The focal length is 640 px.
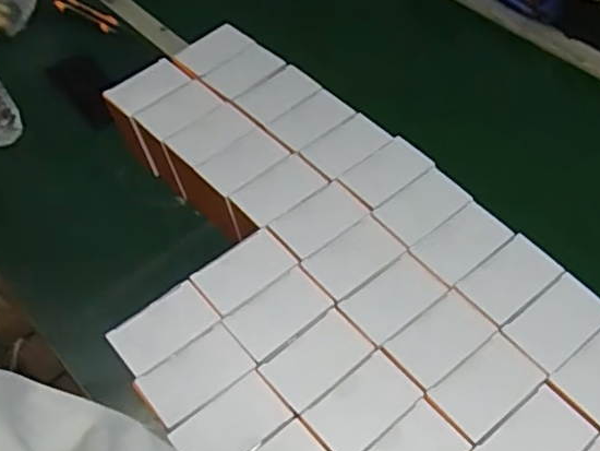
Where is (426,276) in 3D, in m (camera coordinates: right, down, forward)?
(0.130, 0.053, 0.644)

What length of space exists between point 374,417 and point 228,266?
0.226m

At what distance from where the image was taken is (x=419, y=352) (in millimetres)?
595

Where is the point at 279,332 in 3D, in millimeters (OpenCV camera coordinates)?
(-19, 106, 623)

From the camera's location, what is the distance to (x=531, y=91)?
120.5 centimetres

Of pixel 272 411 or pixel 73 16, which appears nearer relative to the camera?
pixel 272 411

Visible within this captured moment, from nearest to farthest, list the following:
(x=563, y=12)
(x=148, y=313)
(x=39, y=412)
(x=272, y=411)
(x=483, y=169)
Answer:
1. (x=39, y=412)
2. (x=272, y=411)
3. (x=148, y=313)
4. (x=563, y=12)
5. (x=483, y=169)

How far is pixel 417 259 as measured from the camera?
663 mm

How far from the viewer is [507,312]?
0.604 meters

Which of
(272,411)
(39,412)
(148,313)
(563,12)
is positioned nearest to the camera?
(39,412)

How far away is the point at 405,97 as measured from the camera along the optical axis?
143.5 centimetres

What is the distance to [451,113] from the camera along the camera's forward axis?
4.497 ft

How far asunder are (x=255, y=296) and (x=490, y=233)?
257mm

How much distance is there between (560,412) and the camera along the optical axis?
0.538m

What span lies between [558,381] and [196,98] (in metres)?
0.555

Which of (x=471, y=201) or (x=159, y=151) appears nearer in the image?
(x=471, y=201)

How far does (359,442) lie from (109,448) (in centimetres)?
28.8

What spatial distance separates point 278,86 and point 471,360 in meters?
0.454

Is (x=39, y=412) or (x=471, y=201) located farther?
(x=471, y=201)

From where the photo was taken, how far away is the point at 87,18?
3.813 feet

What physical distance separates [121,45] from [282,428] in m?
0.791

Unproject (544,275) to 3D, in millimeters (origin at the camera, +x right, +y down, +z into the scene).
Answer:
(248, 51, 622)

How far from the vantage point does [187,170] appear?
2.602ft
